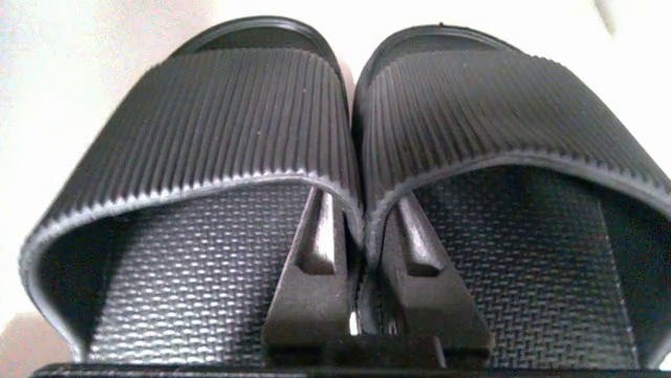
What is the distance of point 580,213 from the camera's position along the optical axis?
14.3cm

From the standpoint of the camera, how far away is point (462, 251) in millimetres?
137

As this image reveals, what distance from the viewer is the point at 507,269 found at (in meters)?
0.13

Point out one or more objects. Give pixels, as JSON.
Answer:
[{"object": "slippers", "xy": [240, 116]}]

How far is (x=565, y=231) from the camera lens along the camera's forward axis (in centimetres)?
14.1

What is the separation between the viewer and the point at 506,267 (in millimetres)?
135

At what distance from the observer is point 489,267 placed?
0.442 feet

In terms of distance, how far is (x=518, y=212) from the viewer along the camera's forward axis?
0.14 meters

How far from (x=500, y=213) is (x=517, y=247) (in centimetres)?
1.5

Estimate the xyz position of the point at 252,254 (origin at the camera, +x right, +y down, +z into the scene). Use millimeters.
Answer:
(-31, 25, 128)

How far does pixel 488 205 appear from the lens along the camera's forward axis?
145mm

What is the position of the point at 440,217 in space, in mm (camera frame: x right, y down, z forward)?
(44, 12, 142)
